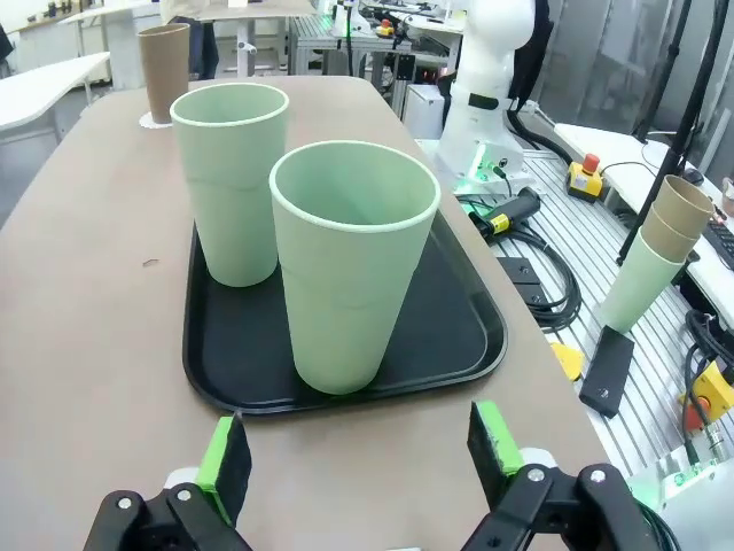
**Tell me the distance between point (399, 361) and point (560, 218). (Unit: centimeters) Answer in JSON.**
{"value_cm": 63.1}

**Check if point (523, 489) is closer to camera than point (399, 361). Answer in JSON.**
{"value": true}

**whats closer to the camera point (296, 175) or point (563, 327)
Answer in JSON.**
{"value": "point (296, 175)"}

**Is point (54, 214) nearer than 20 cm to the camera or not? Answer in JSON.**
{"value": false}

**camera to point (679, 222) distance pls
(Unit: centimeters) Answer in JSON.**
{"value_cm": 41.5}

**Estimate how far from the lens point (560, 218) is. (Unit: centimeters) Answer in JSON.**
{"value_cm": 77.6}

